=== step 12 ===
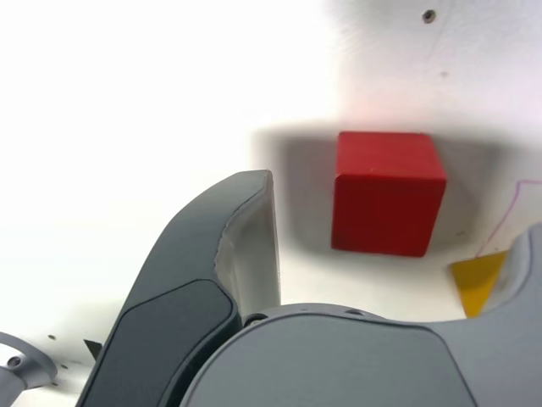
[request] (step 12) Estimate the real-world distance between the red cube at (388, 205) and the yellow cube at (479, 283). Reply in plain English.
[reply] Roughly 11.5 cm in a straight line.
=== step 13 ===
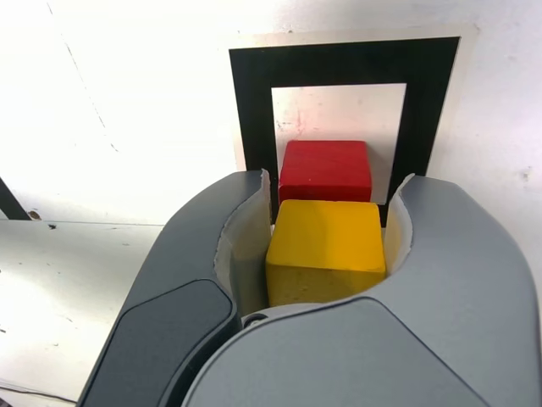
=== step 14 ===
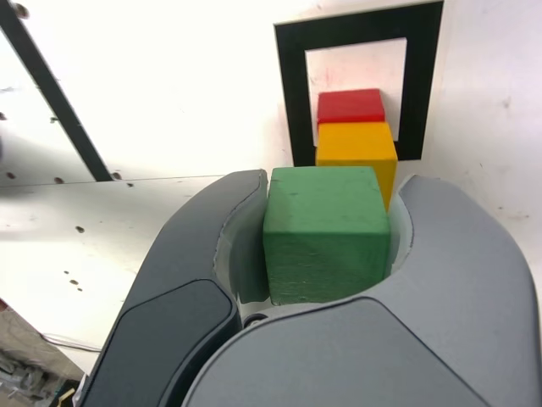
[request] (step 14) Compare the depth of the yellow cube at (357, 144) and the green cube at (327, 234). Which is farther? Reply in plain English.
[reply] The yellow cube is the farther one.
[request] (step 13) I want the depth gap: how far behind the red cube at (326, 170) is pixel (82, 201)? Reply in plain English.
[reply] It's 7.4 cm farther away.
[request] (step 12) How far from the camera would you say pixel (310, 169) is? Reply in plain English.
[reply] Roughly 17.2 cm.
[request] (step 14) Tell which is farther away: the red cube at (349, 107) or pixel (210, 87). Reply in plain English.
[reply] Pixel (210, 87) sits farther back.
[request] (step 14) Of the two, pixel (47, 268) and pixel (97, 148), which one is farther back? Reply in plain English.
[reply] Looks like pixel (47, 268).
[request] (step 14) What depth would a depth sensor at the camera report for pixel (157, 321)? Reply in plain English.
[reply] Its depth is about 6.8 cm.
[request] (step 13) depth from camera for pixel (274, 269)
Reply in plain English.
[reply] Close to 11.0 cm.
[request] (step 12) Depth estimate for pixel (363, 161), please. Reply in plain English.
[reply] Somewhere near 12.8 cm.
